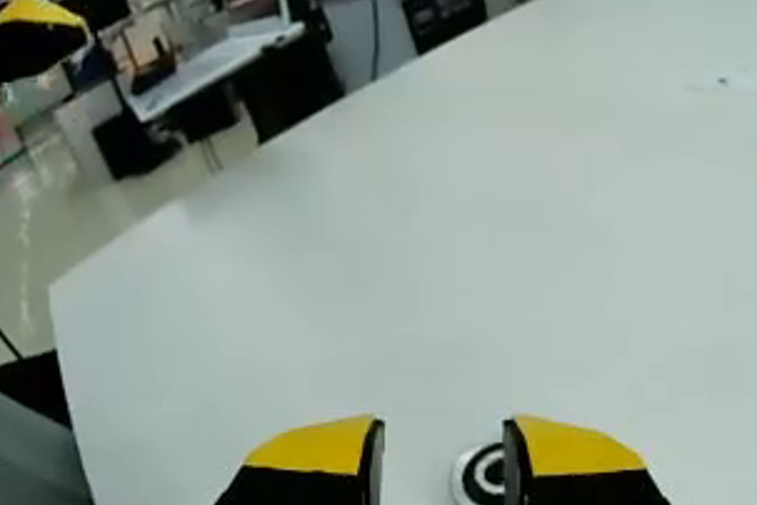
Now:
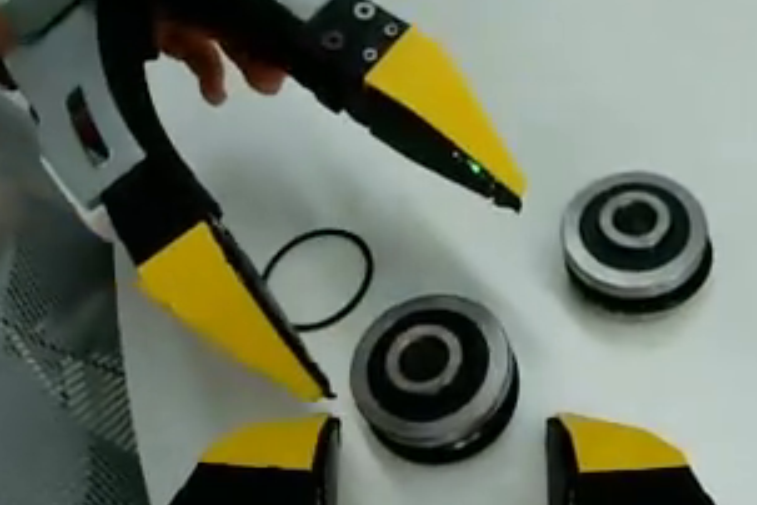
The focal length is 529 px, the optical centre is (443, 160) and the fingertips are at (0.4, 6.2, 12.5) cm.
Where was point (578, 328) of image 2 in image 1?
out of view
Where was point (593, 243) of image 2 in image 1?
[473, 494]
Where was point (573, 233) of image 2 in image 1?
[458, 487]
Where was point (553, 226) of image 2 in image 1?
[444, 483]
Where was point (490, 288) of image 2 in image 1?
out of view
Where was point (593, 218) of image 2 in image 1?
[471, 470]
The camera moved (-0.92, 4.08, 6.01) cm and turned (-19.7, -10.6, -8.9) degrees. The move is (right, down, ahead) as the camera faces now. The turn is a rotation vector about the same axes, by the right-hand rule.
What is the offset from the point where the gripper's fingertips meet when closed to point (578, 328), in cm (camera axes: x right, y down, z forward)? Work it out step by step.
In image 1: out of view, so can't triangulate
Depth: about 13.6 cm
Right of the camera: about 3.7 cm
Down from the camera: about 4.6 cm
Offset = (right, down, depth) - fingertips = (3.7, 4.6, 13.6) - (0.4, 6.2, 12.5) = (3.3, -1.6, 1.1) cm
Between the fingers? maybe
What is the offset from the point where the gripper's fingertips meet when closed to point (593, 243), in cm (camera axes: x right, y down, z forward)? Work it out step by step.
In image 1: (473, 494)
Lens distortion: too large to triangulate
Depth: about 13.5 cm
Right of the camera: about 4.0 cm
Down from the camera: about 2.2 cm
Offset = (right, down, depth) - fingertips = (4.0, 2.2, 13.5) - (0.4, 6.2, 12.5) = (3.6, -4.0, 1.0) cm
Between the fingers? no
